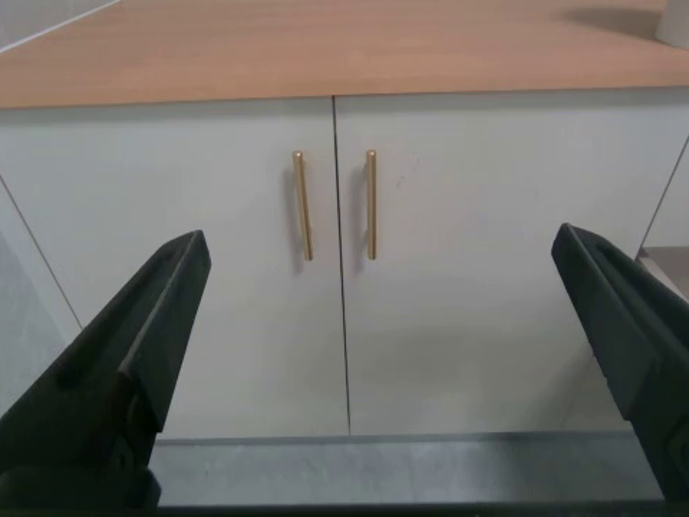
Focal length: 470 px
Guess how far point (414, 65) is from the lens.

52.4 cm

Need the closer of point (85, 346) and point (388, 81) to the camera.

point (85, 346)

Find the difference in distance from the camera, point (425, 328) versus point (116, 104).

22.0 cm

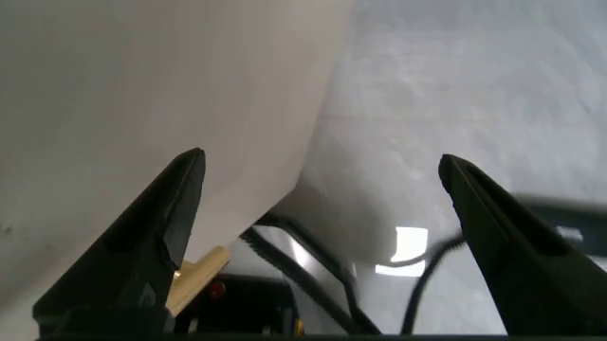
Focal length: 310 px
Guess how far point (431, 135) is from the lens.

69.7 cm

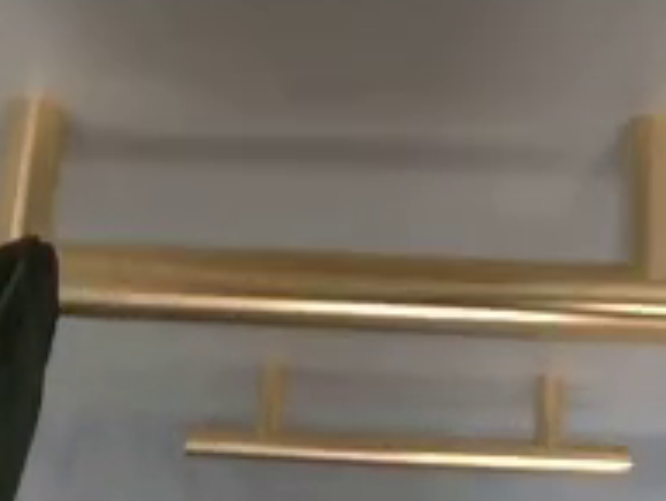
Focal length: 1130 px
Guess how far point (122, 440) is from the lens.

61.0 cm

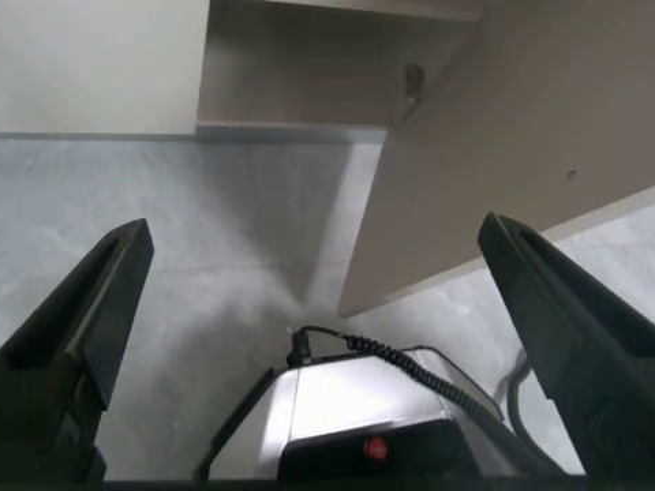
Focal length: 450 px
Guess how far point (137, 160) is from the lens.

85.2 cm

